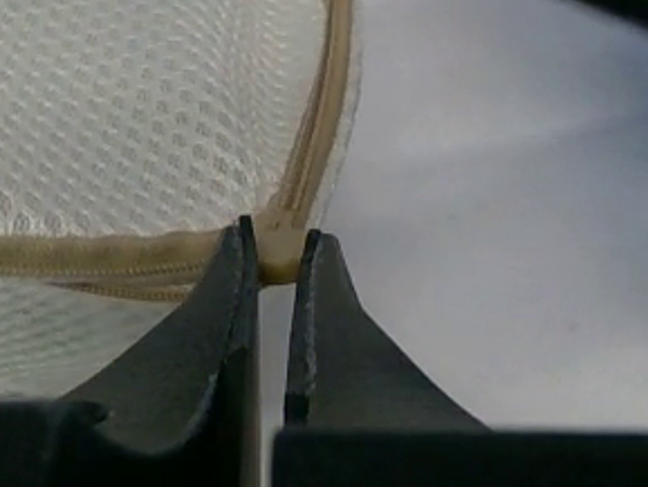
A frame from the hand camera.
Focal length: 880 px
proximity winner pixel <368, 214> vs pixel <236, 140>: pixel <236, 140>
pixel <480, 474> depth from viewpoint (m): 0.033
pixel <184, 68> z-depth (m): 0.175
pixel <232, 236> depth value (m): 0.137
